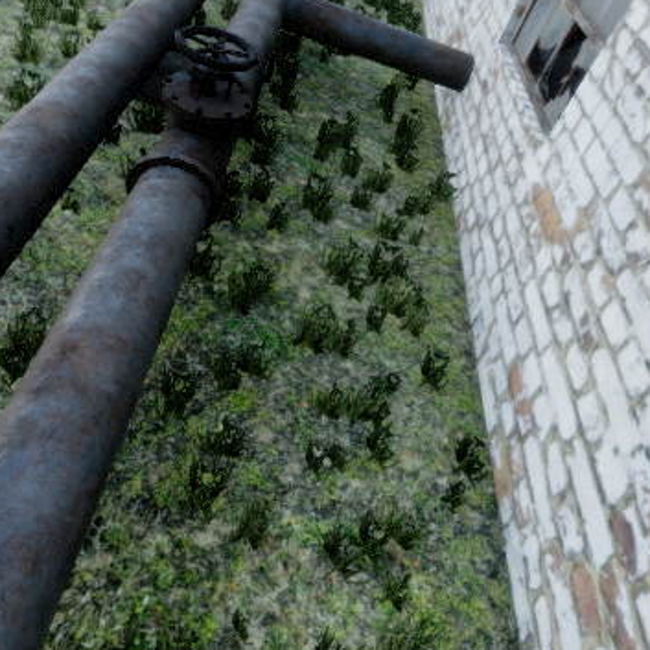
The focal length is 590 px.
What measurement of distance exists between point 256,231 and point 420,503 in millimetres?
3209

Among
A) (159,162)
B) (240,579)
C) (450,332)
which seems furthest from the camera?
(450,332)

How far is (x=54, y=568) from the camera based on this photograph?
272 centimetres

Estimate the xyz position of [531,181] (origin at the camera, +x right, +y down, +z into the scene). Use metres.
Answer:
(2.07, -1.45, 5.60)

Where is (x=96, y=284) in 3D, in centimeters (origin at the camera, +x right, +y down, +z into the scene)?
(-133, -26, 361)

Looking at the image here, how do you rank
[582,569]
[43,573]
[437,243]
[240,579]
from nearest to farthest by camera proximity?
1. [43,573]
2. [582,569]
3. [240,579]
4. [437,243]

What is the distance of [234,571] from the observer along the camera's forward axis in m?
4.06

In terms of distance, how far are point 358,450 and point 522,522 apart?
53.4 inches

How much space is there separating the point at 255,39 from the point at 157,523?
5.10 m

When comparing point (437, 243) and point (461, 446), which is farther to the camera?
point (437, 243)

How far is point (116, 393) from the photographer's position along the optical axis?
326 centimetres

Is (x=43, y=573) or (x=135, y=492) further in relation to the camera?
(x=135, y=492)

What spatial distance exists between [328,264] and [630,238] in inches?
120

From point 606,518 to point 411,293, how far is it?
9.13ft

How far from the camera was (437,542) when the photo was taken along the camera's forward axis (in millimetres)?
4565

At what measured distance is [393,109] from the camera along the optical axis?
862cm

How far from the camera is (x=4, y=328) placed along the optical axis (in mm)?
4725

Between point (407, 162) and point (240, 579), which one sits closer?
point (240, 579)

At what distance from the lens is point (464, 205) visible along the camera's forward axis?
732cm

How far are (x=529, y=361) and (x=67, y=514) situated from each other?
357cm

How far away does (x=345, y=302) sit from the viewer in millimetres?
5956

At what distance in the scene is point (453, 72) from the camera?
8330mm

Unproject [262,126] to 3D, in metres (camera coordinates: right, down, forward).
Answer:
(-0.81, -2.68, 7.71)
